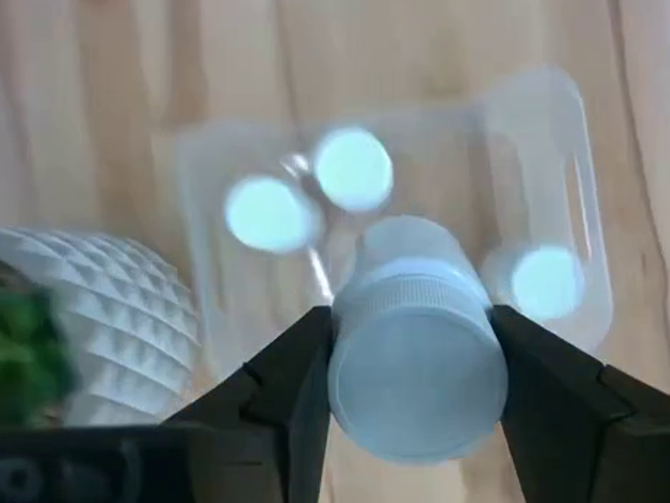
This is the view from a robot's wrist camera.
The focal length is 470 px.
the point at 98,63 vs the point at 609,105 depth delta: 4.7 cm
the point at 539,253 or the basket near 551,111 farther away: the basket near 551,111
camera-to-point at 361,324 distance: 8.7 cm
more distant of the point at 18,63 / the point at 419,324: the point at 18,63
distance camera to the point at 452,377: 8.7 cm
